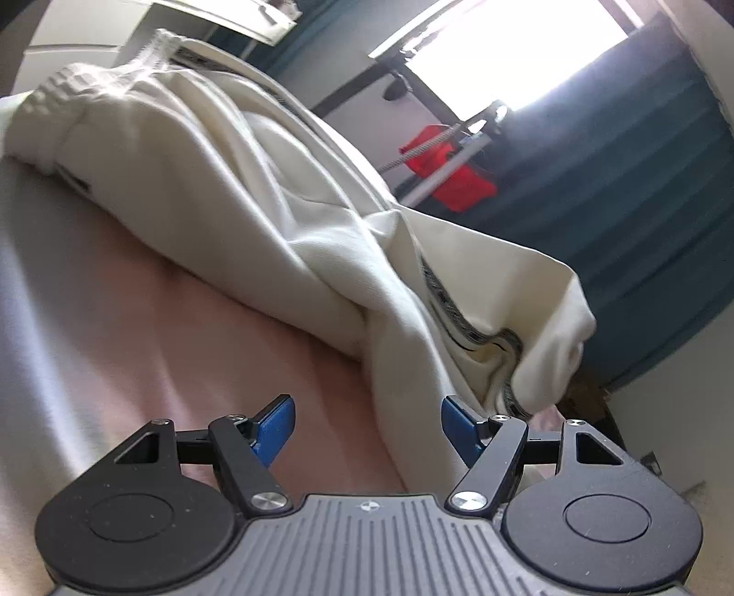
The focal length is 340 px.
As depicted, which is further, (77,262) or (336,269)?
(336,269)

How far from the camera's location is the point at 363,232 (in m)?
0.257

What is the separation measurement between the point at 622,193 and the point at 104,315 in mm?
1867

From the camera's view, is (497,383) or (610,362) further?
(610,362)

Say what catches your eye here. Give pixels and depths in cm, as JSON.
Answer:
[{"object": "pink bed", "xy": [137, 330], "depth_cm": 14.4}]

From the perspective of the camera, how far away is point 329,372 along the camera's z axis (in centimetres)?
24.2

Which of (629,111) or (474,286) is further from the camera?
(629,111)

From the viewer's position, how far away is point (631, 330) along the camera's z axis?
153.9 cm

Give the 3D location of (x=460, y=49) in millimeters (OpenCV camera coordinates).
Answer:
(469, -1369, 1328)

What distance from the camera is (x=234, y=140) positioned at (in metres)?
0.208

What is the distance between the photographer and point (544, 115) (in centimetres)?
122.7

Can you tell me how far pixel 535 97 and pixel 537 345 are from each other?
147.9 centimetres

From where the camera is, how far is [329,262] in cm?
22.0

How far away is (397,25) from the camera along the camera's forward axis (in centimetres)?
128.0

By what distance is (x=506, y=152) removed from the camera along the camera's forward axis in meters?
1.361

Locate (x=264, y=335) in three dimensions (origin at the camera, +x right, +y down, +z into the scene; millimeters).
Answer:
(-68, 13, 215)

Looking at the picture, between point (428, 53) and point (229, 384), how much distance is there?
1884 mm

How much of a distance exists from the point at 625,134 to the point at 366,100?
51.63 inches
